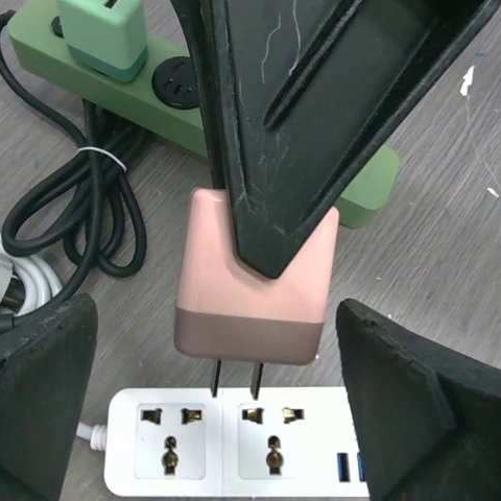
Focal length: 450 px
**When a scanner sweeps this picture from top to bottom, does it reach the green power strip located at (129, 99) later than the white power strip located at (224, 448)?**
no

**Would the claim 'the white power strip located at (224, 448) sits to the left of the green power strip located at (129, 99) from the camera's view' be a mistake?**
yes

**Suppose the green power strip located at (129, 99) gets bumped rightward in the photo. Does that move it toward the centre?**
yes

